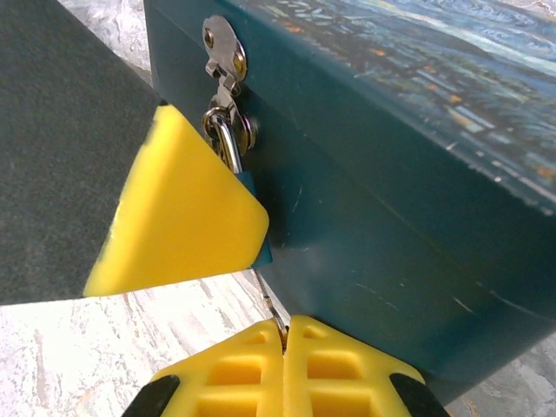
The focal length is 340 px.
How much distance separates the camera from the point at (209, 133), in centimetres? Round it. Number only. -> 10
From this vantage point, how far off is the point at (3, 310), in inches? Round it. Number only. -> 8
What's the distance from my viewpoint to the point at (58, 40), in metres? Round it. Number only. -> 0.05
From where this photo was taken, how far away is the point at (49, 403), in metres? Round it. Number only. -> 0.17
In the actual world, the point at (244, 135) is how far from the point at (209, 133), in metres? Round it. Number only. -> 0.01
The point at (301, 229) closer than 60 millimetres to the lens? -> No
